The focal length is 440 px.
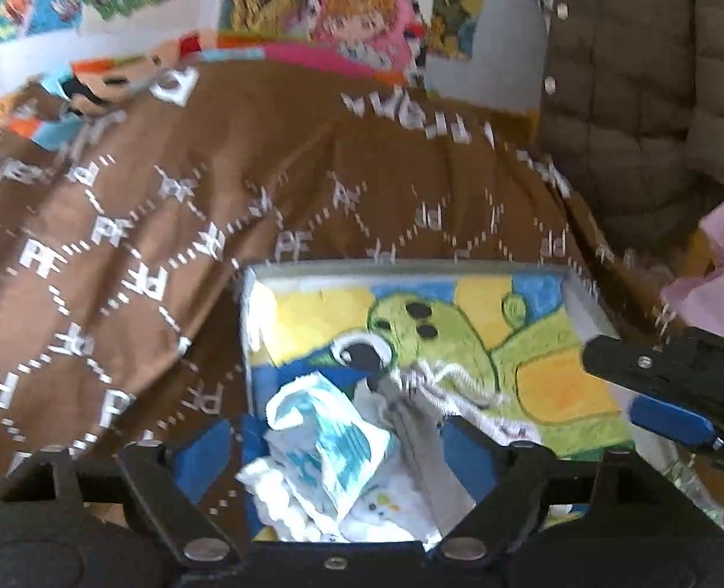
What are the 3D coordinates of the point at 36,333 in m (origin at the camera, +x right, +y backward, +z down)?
(-0.237, -0.255, 0.025)

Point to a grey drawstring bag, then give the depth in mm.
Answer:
(414,430), 284 mm

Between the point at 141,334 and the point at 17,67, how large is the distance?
2.984 feet

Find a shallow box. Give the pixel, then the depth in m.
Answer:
(391, 267), 0.424 m

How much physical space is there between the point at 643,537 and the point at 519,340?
0.39m

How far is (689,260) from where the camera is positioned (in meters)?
0.54

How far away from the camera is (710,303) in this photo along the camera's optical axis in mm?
396

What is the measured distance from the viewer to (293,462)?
257 mm

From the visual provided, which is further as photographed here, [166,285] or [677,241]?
[677,241]

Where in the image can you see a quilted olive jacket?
(643, 90)

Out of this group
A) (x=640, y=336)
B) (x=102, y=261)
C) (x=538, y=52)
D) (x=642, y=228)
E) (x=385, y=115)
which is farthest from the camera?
(x=538, y=52)

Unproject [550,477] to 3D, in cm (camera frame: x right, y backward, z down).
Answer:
(4.1, -8.2, 3.9)

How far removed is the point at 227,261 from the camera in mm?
379

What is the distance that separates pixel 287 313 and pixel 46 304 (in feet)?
0.68

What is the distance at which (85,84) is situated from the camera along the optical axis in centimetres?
61.2

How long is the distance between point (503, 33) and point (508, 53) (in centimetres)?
5.0

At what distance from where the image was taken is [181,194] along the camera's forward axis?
39.0cm

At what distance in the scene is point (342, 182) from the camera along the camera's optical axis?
1.495 feet

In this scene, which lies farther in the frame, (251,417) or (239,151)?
(239,151)

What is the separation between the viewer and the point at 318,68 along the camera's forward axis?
528 millimetres

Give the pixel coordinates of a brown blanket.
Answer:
(97, 266)
